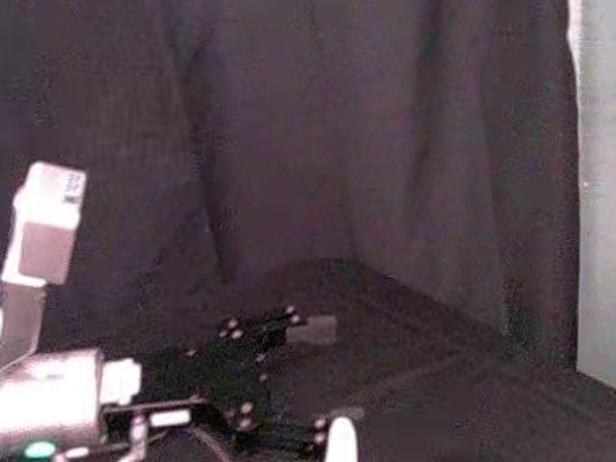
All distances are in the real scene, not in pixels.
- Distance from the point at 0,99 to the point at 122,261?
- Roughly 23.3 cm
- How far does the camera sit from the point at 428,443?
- Roughly 49.0 cm
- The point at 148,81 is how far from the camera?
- Roughly 74.9 cm
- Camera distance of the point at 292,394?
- Roughly 58.1 cm
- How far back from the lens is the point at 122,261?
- Roughly 79.8 cm
